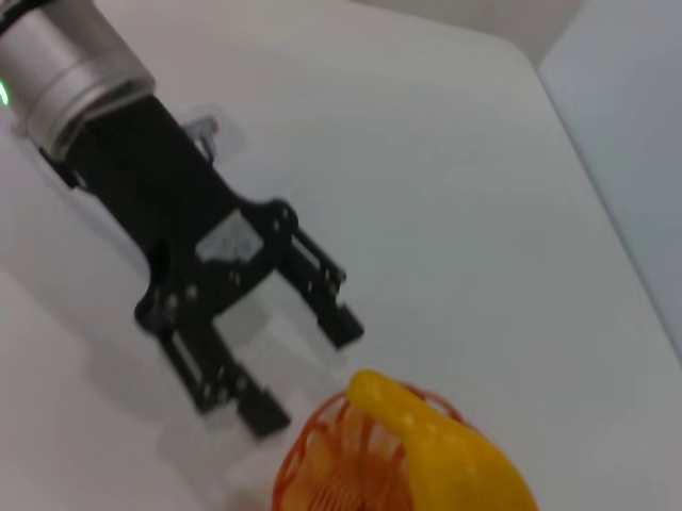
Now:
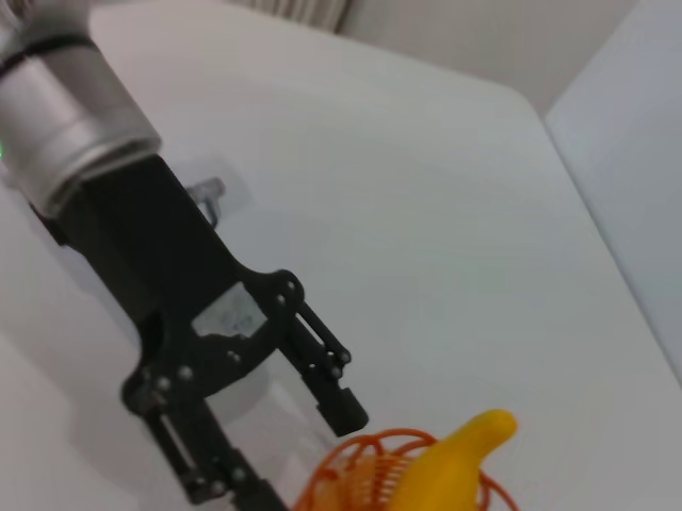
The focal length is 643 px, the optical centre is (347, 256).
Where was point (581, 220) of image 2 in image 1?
[568, 176]
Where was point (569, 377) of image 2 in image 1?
[551, 330]
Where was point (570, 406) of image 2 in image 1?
[551, 357]
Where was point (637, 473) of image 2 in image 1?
[614, 418]
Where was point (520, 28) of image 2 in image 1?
out of view
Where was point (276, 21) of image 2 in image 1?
out of view
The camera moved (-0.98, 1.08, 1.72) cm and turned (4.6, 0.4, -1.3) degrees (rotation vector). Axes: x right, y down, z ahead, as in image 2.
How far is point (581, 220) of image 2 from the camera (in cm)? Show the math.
Match in image 1: (568, 176)
Lens distortion: small
Without the rotation = (568, 176) rotated by (-4.6, -0.4, 1.3) degrees = (563, 233)
Shift in x = 563 - 581 = -18 px
Pixels from centre = 563 - 347 = 216 px
Depth = (focal length * move right - pixels from centre * move ahead) / shift = (643 * (-0.98) - 216 * 1.72) / (-18) = (-630.14 - 371.52) / (-18) = -1001.66 / (-18) = 55.6 cm
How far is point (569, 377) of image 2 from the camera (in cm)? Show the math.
Match in image 1: (551, 330)
Lens distortion: small
Without the rotation = (551, 330) rotated by (-4.6, -0.4, 1.3) degrees = (546, 387)
Shift in x = 546 - 569 = -23 px
Pixels from centre = 546 - 347 = 199 px
Depth = (focal length * move right - pixels from centre * move ahead) / shift = (643 * (-0.98) - 199 * 1.72) / (-23) = (-630.14 - 342.28) / (-23) = -972.42 / (-23) = 42.3 cm
